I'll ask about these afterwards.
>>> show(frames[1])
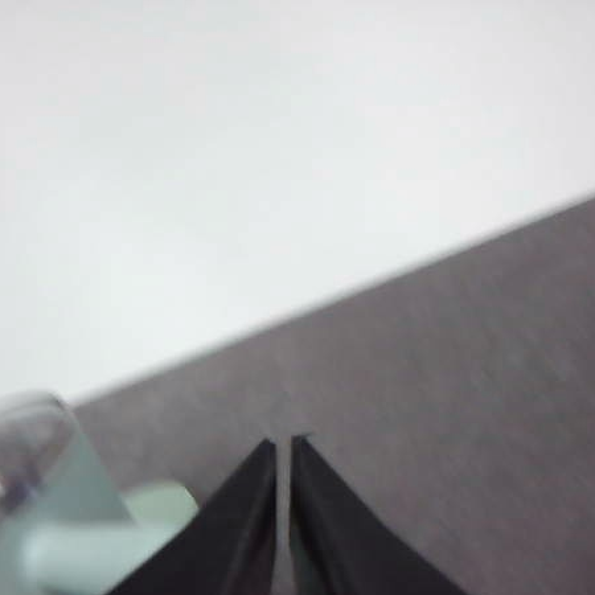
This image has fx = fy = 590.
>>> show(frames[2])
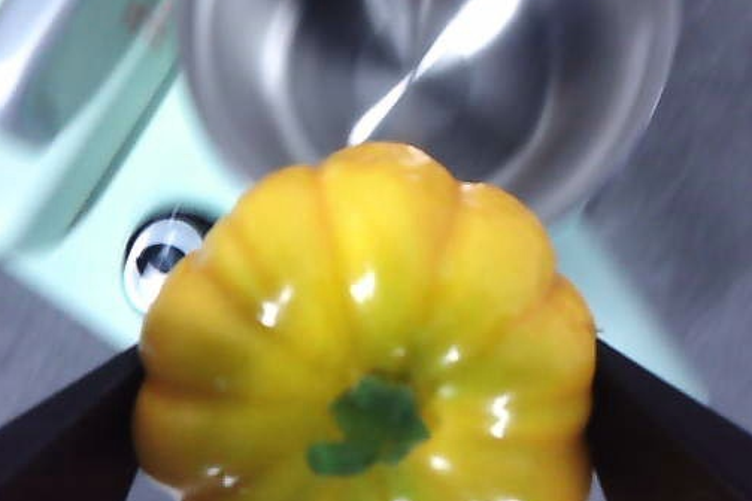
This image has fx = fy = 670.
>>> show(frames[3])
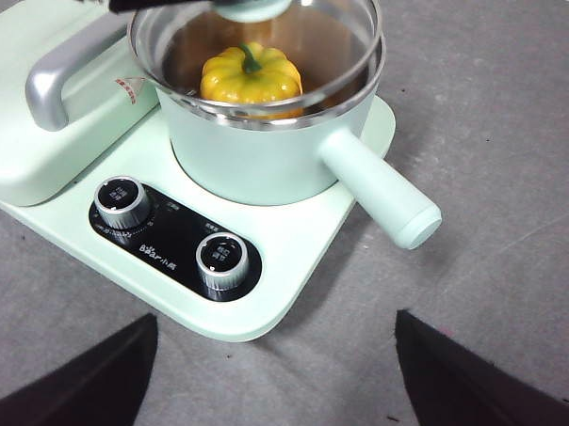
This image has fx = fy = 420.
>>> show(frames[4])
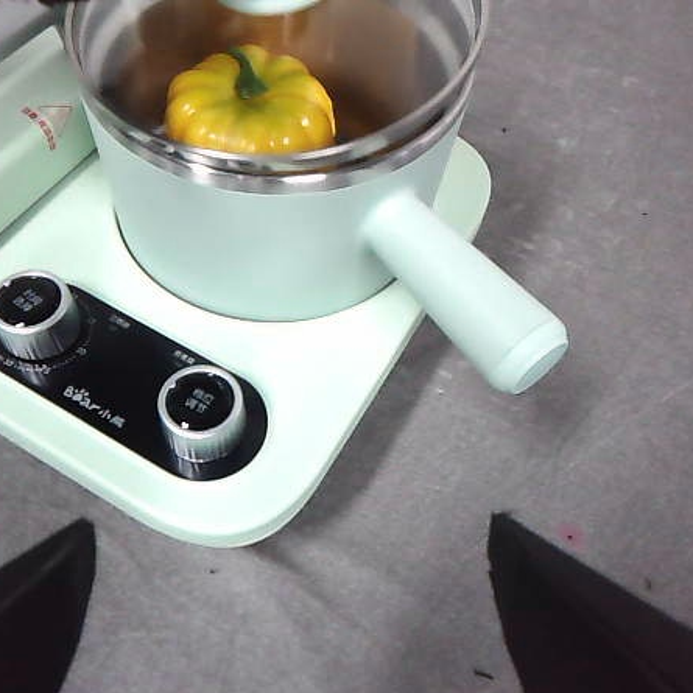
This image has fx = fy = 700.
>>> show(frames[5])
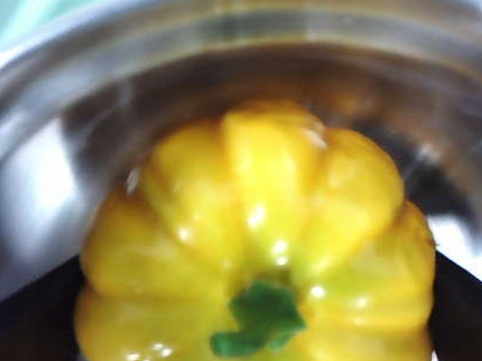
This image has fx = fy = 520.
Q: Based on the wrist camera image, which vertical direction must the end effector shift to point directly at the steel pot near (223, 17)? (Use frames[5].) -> Go up.
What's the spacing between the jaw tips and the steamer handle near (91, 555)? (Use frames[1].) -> It's 0.156 m.
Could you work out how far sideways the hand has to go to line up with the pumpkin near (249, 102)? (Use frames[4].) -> Roughly 0.018 m left for the pumpkin near (249, 102).
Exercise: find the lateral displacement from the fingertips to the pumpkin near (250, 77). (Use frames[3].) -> Just about 0.019 m left.
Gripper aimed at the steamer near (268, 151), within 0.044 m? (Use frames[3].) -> yes
